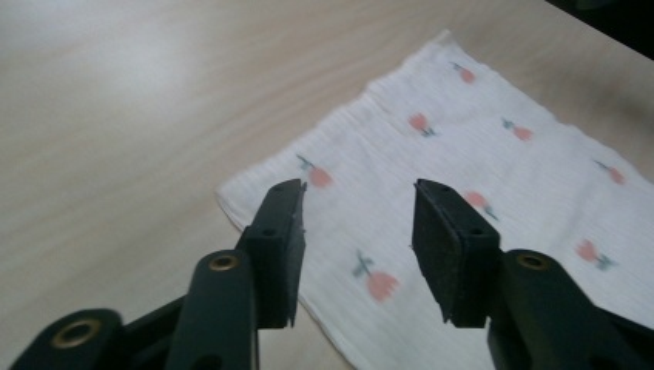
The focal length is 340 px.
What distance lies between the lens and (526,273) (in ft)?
0.212

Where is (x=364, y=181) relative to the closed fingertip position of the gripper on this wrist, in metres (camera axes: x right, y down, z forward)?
(0.015, -0.010, 0.108)

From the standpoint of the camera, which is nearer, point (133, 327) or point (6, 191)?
point (133, 327)

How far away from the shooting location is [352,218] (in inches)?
8.02

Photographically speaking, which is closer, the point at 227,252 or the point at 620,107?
the point at 227,252

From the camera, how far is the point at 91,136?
0.200 meters

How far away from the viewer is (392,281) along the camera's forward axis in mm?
186

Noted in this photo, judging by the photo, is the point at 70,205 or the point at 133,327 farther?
the point at 70,205

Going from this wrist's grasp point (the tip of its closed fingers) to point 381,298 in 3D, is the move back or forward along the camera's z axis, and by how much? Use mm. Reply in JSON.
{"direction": "forward", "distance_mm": 66}

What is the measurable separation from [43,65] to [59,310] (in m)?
0.171

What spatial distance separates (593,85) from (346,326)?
372 mm

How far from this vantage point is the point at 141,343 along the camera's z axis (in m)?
0.062

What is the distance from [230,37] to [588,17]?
484mm

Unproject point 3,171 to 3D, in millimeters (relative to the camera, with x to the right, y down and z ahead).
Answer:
(-173, -7, 178)

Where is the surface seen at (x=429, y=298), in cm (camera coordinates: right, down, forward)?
(5.6, 6.2, 18.4)

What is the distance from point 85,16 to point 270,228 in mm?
288

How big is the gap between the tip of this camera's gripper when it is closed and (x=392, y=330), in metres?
0.091

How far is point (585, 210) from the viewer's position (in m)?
0.245

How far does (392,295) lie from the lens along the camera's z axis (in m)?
0.181

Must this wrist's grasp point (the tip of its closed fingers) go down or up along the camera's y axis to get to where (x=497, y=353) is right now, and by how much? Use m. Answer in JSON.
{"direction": "down", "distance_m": 0.027}

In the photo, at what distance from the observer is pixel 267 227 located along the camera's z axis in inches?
3.08

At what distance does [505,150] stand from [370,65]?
133 millimetres

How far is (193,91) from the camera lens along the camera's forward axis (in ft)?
0.776

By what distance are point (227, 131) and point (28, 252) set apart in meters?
0.120

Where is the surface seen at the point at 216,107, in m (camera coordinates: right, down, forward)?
(-0.077, -0.054, 0.232)

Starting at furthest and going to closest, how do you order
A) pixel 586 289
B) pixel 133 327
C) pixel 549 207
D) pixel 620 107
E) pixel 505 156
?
pixel 620 107
pixel 505 156
pixel 549 207
pixel 586 289
pixel 133 327

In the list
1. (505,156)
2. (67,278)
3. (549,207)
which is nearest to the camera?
(67,278)
